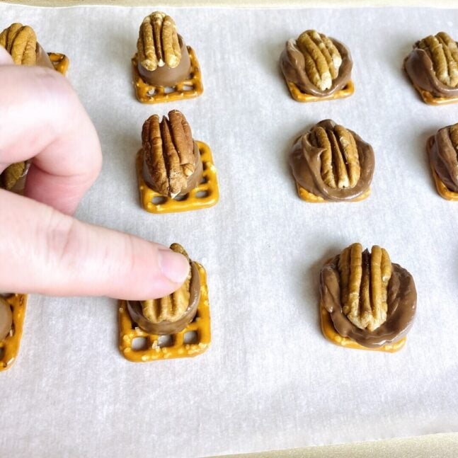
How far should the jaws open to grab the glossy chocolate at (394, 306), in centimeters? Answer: 3.1cm
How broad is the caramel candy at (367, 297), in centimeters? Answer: 3.2cm
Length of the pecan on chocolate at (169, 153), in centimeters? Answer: 2.8cm
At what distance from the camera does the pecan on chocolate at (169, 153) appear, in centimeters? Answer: 28.5cm
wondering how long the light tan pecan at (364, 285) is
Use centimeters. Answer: 2.8cm
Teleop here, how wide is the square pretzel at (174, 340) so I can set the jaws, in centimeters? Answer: 3.1cm
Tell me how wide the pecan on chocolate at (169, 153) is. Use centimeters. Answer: 1.8cm
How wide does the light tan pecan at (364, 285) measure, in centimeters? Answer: 1.5cm
